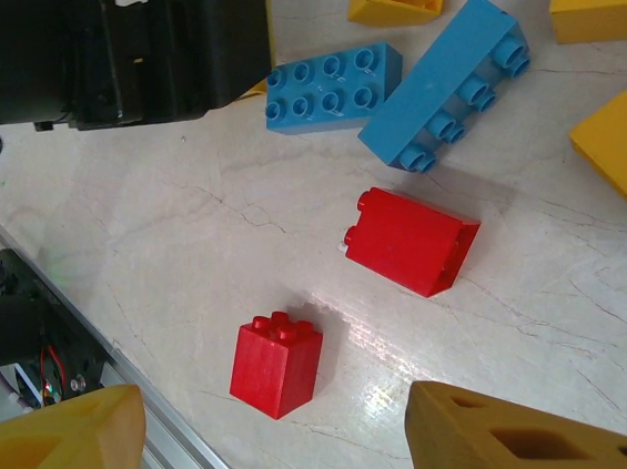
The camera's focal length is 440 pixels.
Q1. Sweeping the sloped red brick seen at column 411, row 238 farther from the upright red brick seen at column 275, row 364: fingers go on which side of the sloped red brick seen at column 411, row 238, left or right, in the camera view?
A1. left

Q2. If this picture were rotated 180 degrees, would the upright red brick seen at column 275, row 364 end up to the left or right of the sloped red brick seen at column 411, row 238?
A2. right

